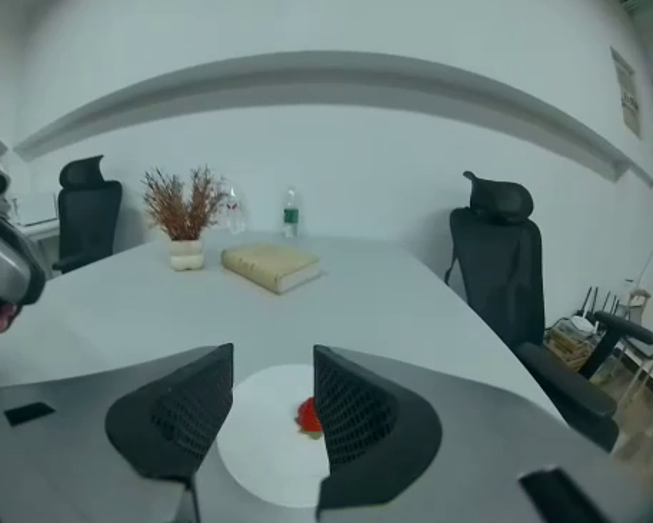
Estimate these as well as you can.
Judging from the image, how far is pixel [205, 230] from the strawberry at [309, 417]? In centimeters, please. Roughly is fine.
Roughly 94 cm.

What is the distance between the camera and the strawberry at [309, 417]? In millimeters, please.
Depth: 183 mm.

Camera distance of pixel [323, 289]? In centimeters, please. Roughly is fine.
49 cm, roughly.

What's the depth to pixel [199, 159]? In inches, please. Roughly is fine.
33 in, roughly.

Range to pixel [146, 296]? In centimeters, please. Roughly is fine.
Estimated at 34 cm.

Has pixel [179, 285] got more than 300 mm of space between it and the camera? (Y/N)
Y.

